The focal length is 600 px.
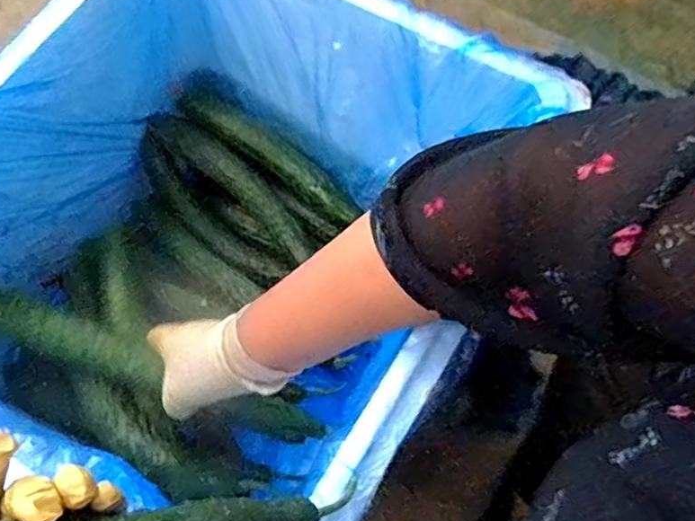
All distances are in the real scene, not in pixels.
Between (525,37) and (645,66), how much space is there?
42.0 centimetres

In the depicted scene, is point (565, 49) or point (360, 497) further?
point (565, 49)

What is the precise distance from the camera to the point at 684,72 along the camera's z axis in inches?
48.17

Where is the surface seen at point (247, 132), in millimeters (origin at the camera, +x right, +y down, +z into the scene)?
(-104, -128, 618)

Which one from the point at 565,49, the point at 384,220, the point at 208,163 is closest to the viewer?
the point at 384,220

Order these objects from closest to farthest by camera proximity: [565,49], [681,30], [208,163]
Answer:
1. [208,163]
2. [565,49]
3. [681,30]

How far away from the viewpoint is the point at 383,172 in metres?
0.598

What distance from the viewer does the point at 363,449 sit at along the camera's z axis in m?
0.349

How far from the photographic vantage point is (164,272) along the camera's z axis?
59.4cm

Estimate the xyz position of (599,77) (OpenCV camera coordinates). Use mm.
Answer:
(343, -250, 932)

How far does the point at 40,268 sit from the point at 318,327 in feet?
0.992

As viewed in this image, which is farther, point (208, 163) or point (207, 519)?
point (208, 163)

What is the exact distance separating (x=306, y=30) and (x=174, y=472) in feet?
1.253

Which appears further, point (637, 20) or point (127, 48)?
point (637, 20)

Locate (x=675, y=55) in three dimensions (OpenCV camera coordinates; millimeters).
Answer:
(578, -363, 1226)

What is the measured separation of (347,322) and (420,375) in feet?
0.188

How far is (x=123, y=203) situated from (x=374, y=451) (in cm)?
40.6

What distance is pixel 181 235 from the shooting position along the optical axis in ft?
2.015

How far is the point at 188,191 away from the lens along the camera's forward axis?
2.133ft

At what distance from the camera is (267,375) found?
1.346 ft

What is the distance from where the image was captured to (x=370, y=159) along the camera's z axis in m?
0.597

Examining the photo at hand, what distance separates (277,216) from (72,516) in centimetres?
39.7

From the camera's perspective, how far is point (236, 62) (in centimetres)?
59.2
